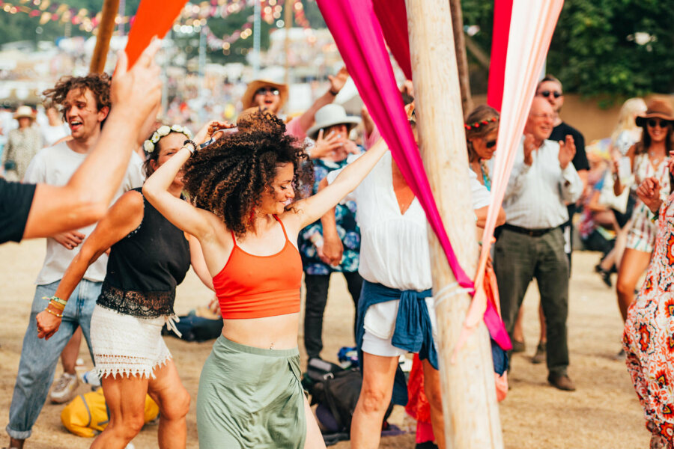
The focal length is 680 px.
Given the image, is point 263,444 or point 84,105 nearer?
point 263,444

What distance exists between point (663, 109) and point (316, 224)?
272cm

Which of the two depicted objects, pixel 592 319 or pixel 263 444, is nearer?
pixel 263 444

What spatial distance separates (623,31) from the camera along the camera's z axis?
24.9 meters

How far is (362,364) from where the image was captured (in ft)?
11.6

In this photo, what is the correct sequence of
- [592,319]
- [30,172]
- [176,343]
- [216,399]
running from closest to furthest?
[216,399], [30,172], [176,343], [592,319]

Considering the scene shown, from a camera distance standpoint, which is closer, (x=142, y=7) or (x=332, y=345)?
(x=142, y=7)

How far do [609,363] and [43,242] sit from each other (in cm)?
1130

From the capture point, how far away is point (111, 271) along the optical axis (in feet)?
10.5

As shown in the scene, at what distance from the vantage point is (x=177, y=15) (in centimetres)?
219

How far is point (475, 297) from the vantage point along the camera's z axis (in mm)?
2129

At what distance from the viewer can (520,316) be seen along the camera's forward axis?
6.73 meters

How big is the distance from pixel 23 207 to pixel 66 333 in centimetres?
235

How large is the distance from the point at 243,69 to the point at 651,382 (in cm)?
6432

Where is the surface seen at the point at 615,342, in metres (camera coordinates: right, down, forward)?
(2.89, 1.23, 7.02)

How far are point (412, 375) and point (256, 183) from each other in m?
1.90

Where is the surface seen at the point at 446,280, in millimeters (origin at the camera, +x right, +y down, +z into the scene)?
(351, 179, 2164)

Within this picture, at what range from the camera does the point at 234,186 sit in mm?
2697

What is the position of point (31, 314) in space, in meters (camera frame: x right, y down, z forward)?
(-1.71, 0.51, 3.79)

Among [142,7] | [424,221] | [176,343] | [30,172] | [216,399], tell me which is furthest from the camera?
[176,343]

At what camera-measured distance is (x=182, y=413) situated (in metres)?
3.26

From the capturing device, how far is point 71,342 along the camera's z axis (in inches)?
196

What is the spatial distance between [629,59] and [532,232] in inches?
855
